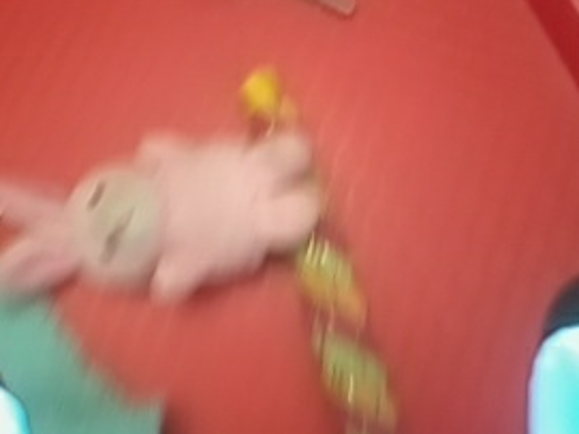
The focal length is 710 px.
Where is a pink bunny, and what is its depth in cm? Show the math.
Location: (180, 219)
Endpoints: (148, 138), (151, 289)
Apparent size = √((151 - 148)² + (289 - 138)²) = 151 px
Real size ≈ 4.7 cm
Distance from the camera = focal length · real size / apparent size = 710 · 4.7 / 151 = 22.1 cm
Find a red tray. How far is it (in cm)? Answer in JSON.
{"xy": [13, 28], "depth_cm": 26.0}
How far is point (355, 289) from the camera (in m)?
0.228
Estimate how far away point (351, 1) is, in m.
0.255
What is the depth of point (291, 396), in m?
0.220
